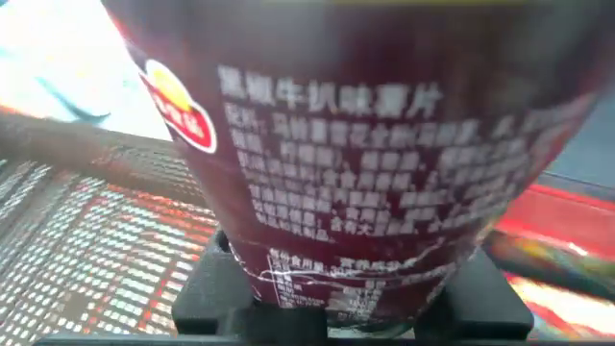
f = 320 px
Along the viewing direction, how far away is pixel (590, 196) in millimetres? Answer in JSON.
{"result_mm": 184}
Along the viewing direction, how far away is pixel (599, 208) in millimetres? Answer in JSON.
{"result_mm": 181}
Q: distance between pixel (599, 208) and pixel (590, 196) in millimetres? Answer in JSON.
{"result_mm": 8}
